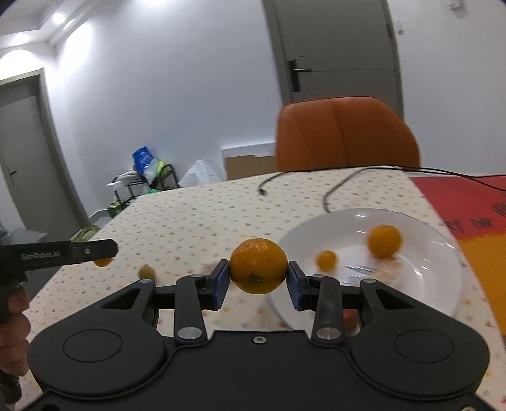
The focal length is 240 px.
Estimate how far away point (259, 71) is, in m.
1.478
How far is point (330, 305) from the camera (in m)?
0.073
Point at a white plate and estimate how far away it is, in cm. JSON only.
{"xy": [443, 303], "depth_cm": 15.6}
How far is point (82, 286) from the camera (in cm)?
30.8
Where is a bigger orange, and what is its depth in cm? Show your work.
Position in the image: (259, 266)
Edges: (229, 266), (287, 266)
Apparent span = 287 - 229 = 58 px
Physical span ≈ 3.3 cm
Distance = focal length · physical span / apparent span = 240 · 3.3 / 58 = 13.7 cm
